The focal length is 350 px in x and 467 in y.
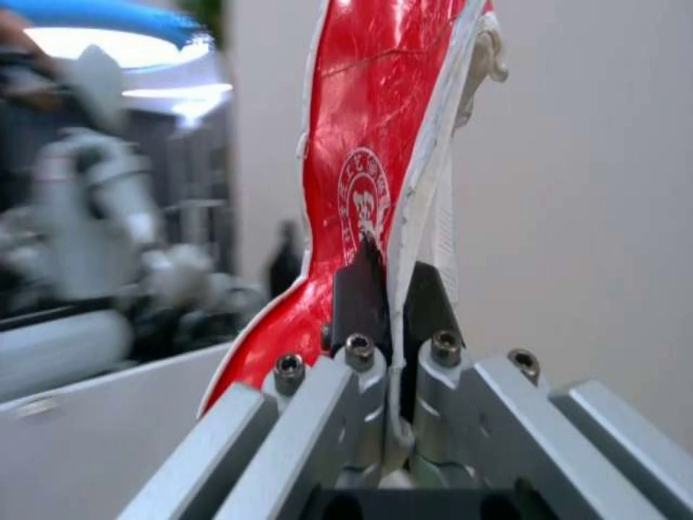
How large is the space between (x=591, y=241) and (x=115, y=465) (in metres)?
0.962

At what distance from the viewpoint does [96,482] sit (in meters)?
0.617

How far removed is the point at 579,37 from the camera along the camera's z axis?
2.228ft

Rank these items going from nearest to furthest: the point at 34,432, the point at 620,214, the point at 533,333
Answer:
1. the point at 34,432
2. the point at 620,214
3. the point at 533,333

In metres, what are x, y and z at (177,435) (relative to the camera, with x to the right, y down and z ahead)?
(-0.344, 0.266, 0.712)

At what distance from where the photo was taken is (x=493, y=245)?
2.755 feet

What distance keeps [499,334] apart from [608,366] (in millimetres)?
217

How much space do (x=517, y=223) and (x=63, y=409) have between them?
91.9 centimetres

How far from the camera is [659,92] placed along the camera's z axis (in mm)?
606

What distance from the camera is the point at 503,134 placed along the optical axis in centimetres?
80.0

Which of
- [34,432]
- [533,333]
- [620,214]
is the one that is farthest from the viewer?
[533,333]

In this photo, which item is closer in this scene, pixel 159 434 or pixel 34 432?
pixel 34 432

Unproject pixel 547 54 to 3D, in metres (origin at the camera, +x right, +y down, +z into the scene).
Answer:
(0.414, -0.319, 0.721)

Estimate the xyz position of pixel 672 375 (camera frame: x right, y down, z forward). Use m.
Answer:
(0.584, 0.154, 0.629)

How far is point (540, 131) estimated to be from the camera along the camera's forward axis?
745mm

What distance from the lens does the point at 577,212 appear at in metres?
0.708

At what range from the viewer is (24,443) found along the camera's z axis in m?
0.550

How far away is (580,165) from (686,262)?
8.24 inches

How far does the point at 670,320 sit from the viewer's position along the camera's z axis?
62.3cm

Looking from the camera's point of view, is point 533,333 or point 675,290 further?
point 533,333

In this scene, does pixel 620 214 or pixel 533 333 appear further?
pixel 533 333

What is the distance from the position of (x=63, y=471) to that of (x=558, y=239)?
3.207 feet

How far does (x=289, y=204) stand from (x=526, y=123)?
80.7 centimetres
